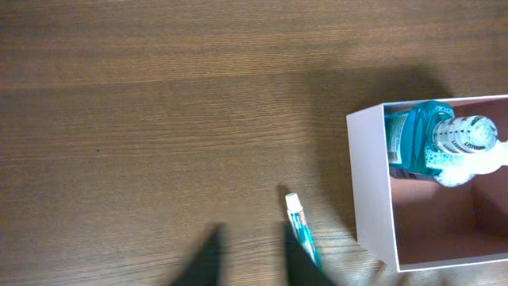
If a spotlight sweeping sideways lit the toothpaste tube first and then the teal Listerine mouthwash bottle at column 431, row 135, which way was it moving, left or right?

right

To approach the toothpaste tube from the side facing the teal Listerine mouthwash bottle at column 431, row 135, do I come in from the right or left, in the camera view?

right

